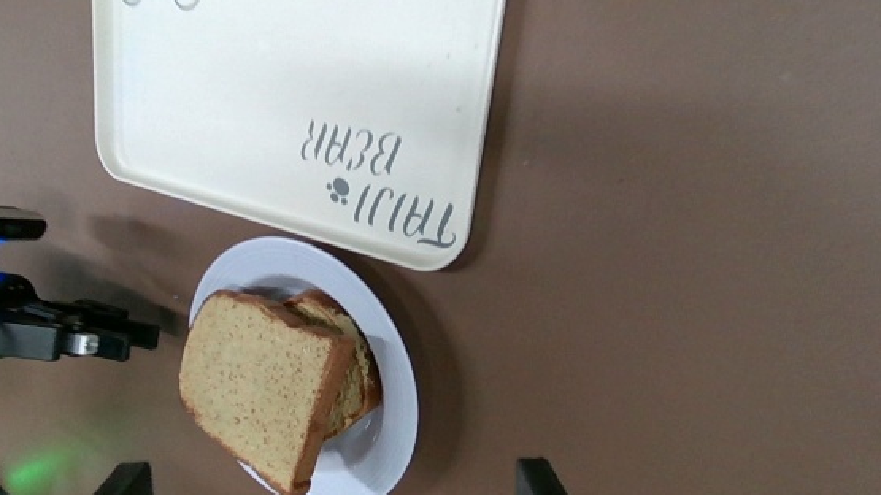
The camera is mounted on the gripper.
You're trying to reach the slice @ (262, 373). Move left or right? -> Left.
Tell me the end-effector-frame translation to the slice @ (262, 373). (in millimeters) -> 66 mm left; 60 mm down; 259 mm forward.
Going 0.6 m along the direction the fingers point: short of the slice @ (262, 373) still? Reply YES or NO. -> NO.
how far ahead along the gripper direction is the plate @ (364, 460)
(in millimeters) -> Around 274 mm.
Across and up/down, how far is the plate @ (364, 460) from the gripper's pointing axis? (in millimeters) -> 4 mm right; 132 mm down.
